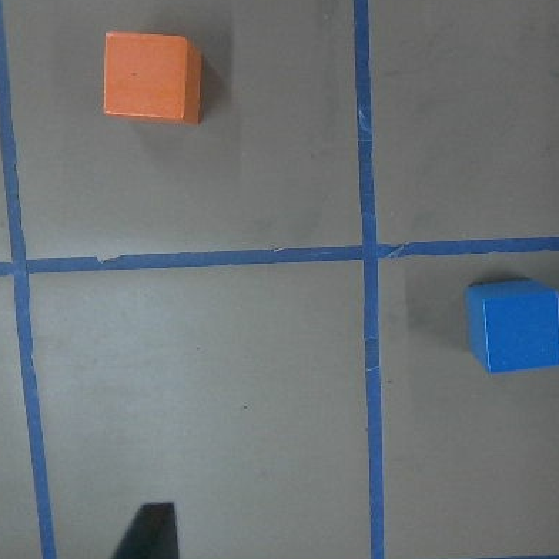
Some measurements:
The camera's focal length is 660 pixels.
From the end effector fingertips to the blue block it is 27.9 cm.
